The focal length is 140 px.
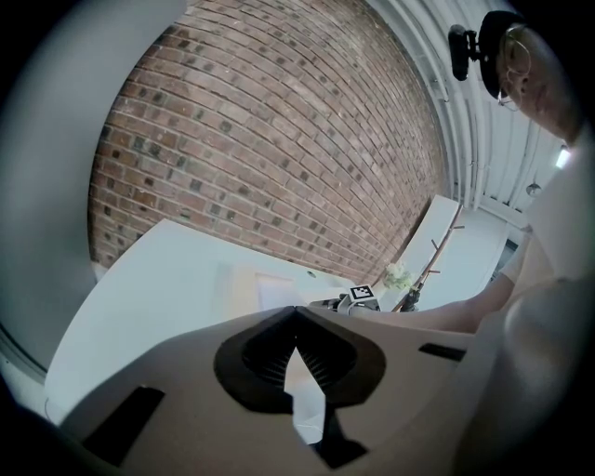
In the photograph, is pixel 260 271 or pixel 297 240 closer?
pixel 260 271

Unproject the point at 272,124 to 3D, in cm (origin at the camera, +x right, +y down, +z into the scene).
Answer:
(-8.3, -43.0, 44.2)

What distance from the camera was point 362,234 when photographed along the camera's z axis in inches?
36.36

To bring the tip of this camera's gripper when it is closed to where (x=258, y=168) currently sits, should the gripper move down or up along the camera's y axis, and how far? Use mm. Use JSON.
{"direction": "up", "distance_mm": 321}

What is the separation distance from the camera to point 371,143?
0.63 m

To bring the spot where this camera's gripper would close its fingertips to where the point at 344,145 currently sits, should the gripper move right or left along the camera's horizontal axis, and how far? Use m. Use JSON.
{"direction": "right", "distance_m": 0.231}

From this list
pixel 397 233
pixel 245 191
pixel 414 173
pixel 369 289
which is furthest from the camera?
pixel 397 233

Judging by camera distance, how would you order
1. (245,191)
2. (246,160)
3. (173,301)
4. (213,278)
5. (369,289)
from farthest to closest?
(245,191)
(246,160)
(213,278)
(369,289)
(173,301)

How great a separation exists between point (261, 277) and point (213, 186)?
0.38 meters

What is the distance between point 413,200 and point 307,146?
1136 millimetres

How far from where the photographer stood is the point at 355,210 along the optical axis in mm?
797

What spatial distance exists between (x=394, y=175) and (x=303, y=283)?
0.93m

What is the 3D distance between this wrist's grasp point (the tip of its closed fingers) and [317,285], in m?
0.60

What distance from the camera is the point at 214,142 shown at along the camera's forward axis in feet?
1.31

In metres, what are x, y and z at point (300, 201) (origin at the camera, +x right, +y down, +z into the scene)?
(0.027, -0.168, 0.638)

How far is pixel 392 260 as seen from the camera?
4.376 ft

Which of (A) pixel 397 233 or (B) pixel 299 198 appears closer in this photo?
(B) pixel 299 198

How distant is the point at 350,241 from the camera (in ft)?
2.97

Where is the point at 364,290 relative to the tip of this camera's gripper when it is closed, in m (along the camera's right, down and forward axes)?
(0.176, 0.086, 0.223)

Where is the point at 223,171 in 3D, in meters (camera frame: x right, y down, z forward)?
(-0.264, -0.245, 0.459)

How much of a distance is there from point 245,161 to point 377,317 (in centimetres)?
63.0

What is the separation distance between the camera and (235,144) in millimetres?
432

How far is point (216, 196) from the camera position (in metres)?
0.49

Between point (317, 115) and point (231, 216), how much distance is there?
561 mm

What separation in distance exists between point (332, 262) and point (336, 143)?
0.71 meters

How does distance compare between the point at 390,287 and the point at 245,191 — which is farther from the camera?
the point at 390,287

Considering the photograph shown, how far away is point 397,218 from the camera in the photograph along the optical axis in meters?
1.03
